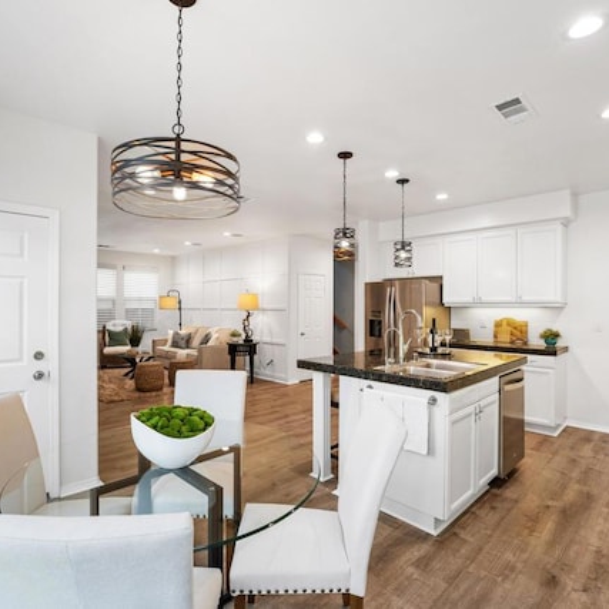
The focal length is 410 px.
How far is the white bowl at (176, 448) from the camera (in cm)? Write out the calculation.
Opposite edges: (130, 428), (212, 436)
True size ~ 30.6 cm
Size in the image = sqrt((212 - 130)**2 + (436 - 428)**2) = 82 px
Depth = focal length * true size / size in the image = 410 * 30.6 / 82 = 153.0 cm
